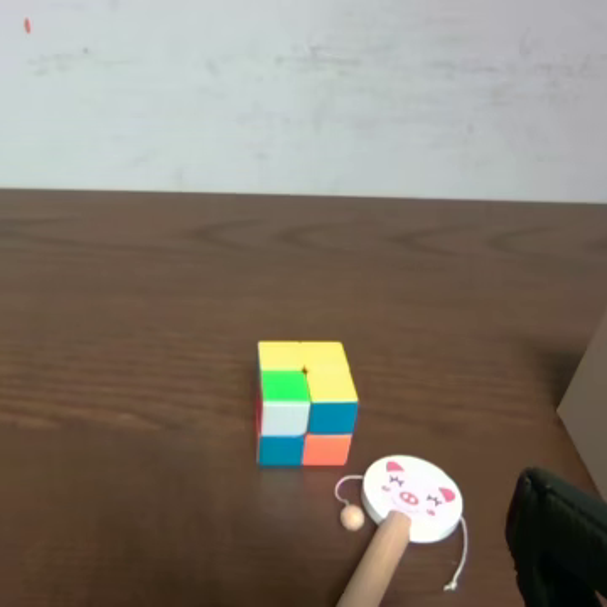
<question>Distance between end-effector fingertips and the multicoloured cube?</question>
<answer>189 mm</answer>
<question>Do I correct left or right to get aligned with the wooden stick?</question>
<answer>right</answer>
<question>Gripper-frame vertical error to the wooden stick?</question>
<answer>142 mm down</answer>
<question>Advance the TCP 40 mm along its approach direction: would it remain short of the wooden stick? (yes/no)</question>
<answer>yes</answer>
